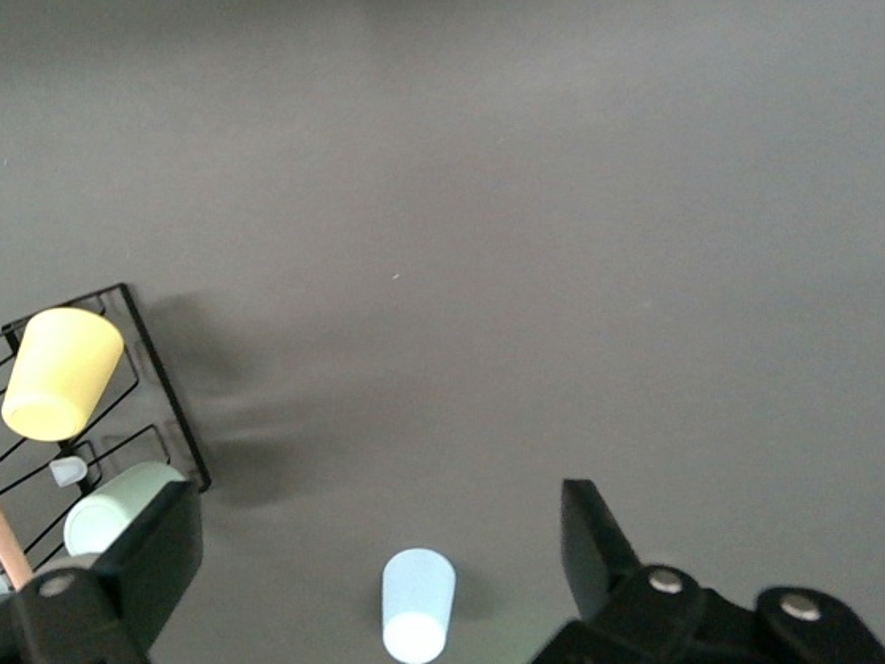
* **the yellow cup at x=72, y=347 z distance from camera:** 18.9 inches.
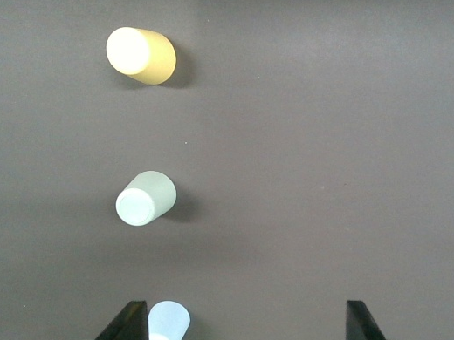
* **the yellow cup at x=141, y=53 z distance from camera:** 16.7 inches.
